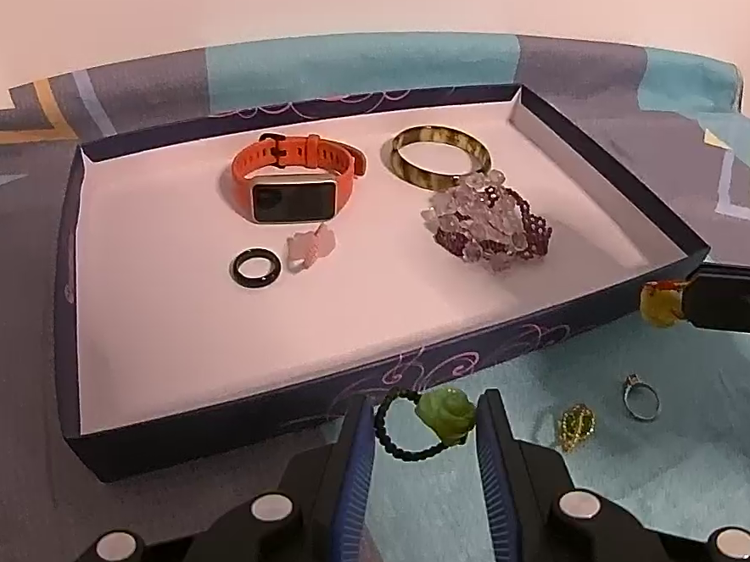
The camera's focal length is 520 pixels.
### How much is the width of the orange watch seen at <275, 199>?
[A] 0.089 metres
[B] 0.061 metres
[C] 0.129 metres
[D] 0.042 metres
[B] 0.061 metres

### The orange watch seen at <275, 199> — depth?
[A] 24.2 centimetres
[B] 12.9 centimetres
[A] 24.2 centimetres

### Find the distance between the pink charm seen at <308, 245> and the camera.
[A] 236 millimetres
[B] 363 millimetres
[A] 236 millimetres

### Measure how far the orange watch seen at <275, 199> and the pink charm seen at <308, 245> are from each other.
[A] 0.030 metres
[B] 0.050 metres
[A] 0.030 metres

